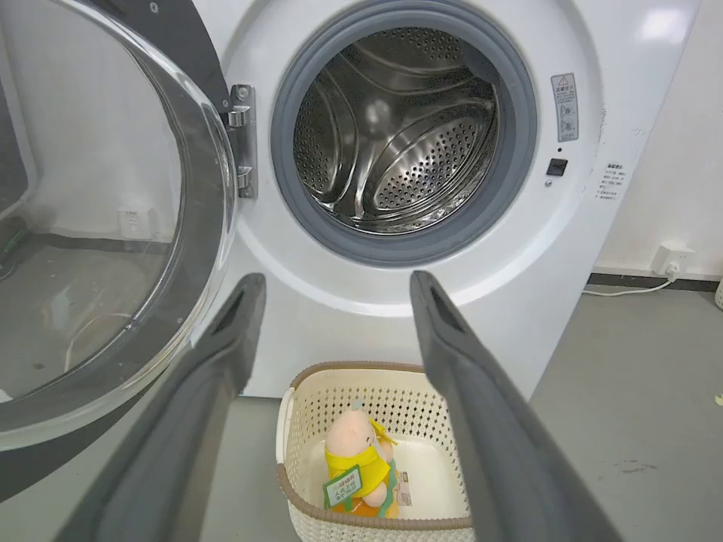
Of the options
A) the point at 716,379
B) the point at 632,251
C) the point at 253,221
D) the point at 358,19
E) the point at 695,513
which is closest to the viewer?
the point at 358,19

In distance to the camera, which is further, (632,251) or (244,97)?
(632,251)

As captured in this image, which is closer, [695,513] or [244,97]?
[244,97]

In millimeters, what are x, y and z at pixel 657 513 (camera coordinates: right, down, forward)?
(477, 392, 591)

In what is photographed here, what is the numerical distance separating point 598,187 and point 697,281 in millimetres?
1096

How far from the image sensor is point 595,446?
27.40 inches

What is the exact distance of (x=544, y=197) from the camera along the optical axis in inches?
20.04

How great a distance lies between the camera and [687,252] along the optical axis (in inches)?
44.87

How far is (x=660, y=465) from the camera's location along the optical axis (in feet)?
2.192

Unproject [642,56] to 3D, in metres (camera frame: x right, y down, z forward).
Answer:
(0.318, -0.244, 0.405)

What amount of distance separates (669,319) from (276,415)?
113.8cm

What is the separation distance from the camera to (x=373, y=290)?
574 mm

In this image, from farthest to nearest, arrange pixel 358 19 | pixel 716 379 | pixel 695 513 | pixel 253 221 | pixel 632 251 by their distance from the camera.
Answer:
1. pixel 632 251
2. pixel 716 379
3. pixel 695 513
4. pixel 253 221
5. pixel 358 19

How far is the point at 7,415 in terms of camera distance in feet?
0.705

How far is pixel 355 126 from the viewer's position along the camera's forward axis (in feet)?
2.630

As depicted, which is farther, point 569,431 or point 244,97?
point 569,431

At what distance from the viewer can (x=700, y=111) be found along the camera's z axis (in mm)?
954

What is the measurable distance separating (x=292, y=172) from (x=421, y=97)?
42.4cm

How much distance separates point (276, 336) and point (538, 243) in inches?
16.64

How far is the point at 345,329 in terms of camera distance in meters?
0.590

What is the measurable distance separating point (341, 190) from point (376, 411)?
501mm

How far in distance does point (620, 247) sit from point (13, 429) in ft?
4.601

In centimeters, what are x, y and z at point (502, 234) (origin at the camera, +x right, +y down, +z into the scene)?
(20.2, -5.3, 53.6)
